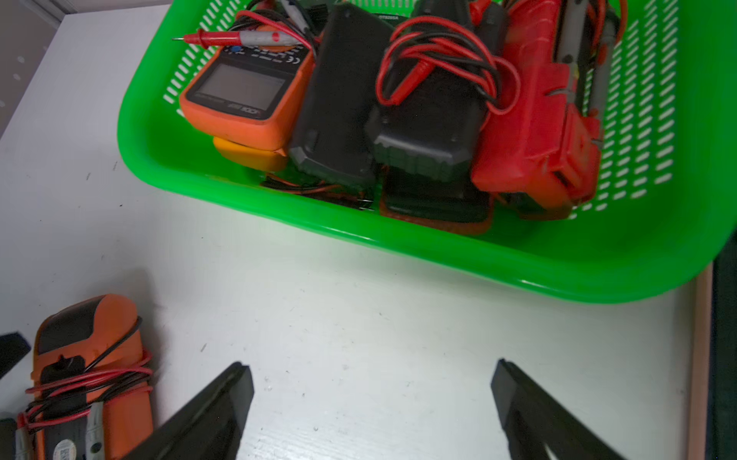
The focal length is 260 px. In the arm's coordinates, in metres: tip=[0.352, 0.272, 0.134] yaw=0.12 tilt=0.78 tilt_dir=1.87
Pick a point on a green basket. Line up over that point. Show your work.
Green basket: pixel (398, 243)
Where the gripper would land: (398, 341)
Error right in the image ≈ 0.009 m
Error up in the image ≈ 0.052 m
Image right, in the arm's axes = (cos(yaw), sin(yaw)) = (cos(0.12), sin(0.12)) = (0.993, 0.120)
Image up, in the arm's axes = (-sin(yaw), cos(yaw)) = (-0.120, 0.993)
Move = error right × image right + error up × image up = 0.009 × (0.993, 0.120) + 0.052 × (-0.120, 0.993) = (0.003, 0.053) m
New position = tip + move = (0.352, 0.272) + (0.003, 0.053) = (0.355, 0.325) m
Length of the move = √(0.003² + 0.053²) = 0.053 m
Lined up before the move (within 0.02 m)? 0.053 ≥ 0.02, so no
